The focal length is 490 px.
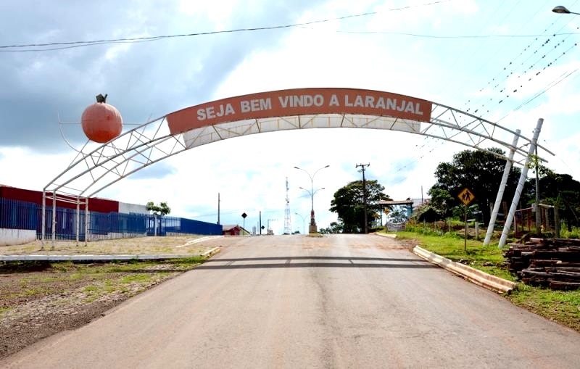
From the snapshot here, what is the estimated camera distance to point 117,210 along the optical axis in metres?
44.2

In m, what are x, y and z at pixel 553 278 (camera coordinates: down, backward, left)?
(2.28, -11.84, -6.39)

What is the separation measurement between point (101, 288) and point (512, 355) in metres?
10.1

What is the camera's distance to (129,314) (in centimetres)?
916

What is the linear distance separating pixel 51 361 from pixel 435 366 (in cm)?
482

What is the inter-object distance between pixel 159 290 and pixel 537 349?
28.4ft

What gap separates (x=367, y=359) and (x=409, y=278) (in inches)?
323

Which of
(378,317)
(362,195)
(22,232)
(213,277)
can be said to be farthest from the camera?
(362,195)

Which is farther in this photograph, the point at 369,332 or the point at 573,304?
the point at 573,304

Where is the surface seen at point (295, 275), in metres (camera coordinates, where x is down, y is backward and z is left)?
(2.62, -14.09, -0.16)

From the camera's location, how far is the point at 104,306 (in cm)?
1018

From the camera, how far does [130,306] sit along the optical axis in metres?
10.1

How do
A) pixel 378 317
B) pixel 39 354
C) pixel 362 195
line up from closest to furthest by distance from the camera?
pixel 39 354
pixel 378 317
pixel 362 195

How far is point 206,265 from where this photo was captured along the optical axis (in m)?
17.3

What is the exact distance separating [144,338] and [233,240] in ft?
74.4

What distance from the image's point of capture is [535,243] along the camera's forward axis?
13633mm

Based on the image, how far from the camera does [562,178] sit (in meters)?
52.4

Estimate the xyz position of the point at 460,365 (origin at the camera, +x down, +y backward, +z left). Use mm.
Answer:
(2183, -5883, -2056)

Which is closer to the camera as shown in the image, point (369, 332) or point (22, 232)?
point (369, 332)

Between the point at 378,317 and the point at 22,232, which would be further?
the point at 22,232

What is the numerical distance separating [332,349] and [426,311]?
3.31 meters

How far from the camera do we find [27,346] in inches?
280

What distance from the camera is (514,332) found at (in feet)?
25.2
